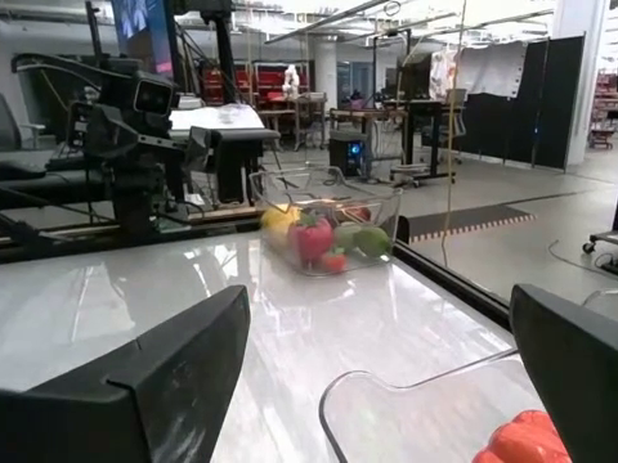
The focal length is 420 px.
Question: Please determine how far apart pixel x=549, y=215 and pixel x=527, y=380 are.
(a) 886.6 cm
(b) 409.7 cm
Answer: b

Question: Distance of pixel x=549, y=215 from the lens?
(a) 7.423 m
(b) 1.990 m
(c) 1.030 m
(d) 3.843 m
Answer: d

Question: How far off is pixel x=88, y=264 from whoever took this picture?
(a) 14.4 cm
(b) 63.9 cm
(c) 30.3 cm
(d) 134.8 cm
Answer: b

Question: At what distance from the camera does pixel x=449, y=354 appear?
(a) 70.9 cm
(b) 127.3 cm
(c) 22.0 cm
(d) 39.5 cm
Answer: d

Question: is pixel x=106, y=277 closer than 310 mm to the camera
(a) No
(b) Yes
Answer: a

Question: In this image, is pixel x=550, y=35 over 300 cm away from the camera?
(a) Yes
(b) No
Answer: a

